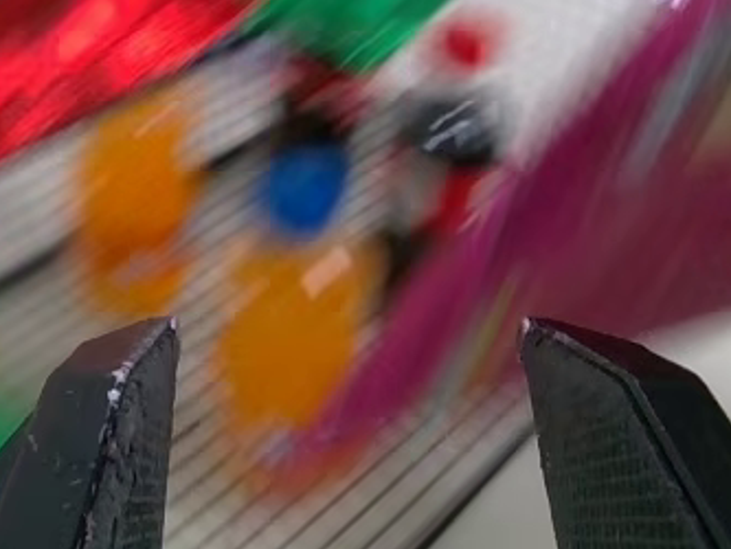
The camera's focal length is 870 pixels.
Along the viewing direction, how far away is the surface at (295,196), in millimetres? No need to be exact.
302
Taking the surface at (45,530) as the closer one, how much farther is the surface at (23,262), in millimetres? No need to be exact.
379
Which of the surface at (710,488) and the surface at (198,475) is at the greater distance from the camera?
surface at (198,475)
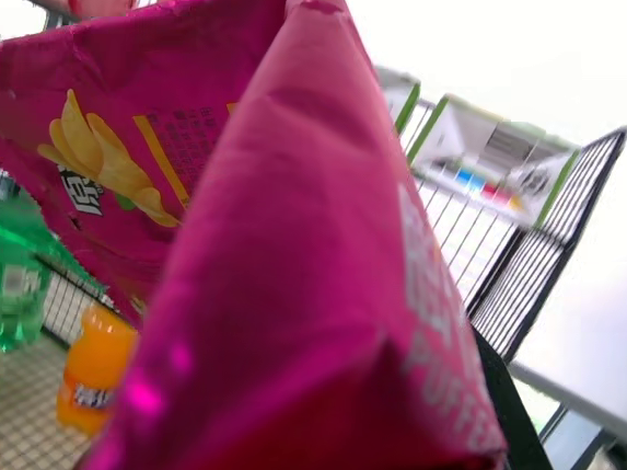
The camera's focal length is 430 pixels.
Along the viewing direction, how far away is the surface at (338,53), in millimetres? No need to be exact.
84
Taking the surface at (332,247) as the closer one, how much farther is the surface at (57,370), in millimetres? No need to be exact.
426
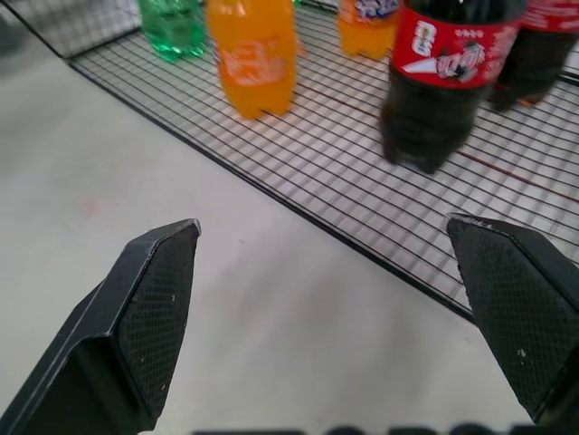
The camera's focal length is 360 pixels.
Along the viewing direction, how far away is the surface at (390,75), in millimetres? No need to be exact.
246
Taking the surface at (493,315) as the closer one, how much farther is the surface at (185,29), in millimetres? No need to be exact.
269
